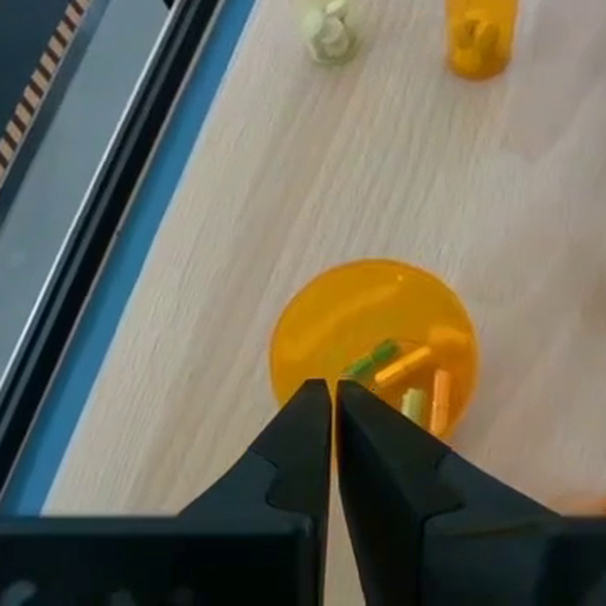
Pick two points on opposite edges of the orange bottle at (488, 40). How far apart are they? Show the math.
Actual size: about 2.2 cm
Edge pixels: (448, 40), (512, 40)
Apparent size = 512 - 448 = 64 px
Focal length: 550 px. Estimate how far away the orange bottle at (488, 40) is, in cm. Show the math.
Distance = focal length * actual size / apparent size = 550 * 2.2 / 64 = 18.9 cm
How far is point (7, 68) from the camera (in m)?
1.798
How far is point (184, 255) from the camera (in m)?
0.209
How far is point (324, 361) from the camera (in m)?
0.123
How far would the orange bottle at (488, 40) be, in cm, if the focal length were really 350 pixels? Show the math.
Distance = focal length * actual size / apparent size = 350 * 2.2 / 64 = 12.0 cm
